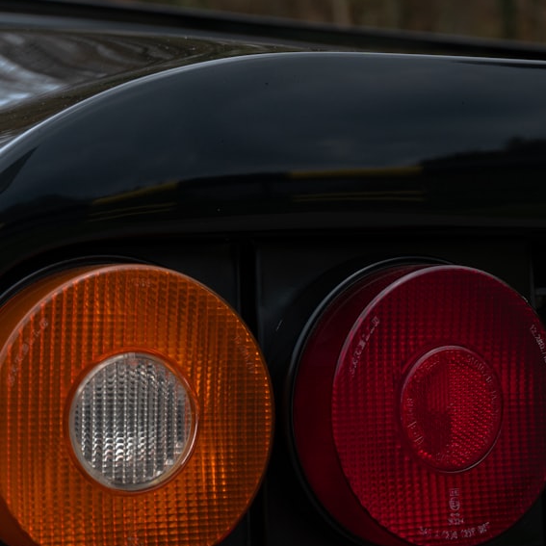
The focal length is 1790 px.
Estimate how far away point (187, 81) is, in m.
0.863
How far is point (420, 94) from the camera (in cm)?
90.8
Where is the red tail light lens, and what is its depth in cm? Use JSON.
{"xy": [428, 408], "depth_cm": 86.3}
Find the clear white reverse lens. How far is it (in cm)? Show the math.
Location: (132, 422)
Opposite edges: (126, 489), (138, 352)
Size in the image = √((138 − 126)² + (489 − 352)²) = 138 px
Real size ≈ 6.2 cm
Distance from the camera = focal length × real size ÷ size in the image = 1790 × 6.2 ÷ 138 = 80.4 cm
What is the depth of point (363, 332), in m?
0.859
